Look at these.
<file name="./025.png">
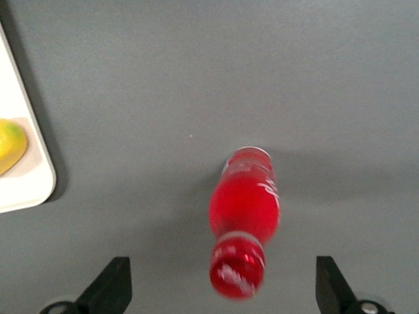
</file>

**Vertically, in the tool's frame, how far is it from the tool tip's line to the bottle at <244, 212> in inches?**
Up: 0.5 in

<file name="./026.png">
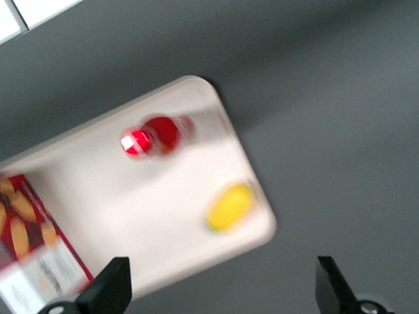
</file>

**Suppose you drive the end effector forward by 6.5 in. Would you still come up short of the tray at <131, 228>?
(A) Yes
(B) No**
(A) Yes

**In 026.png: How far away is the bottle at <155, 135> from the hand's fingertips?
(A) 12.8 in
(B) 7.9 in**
(B) 7.9 in

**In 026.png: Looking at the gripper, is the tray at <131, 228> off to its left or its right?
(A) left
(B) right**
(A) left

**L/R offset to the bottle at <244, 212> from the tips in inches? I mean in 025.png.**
Right: 0.5 in

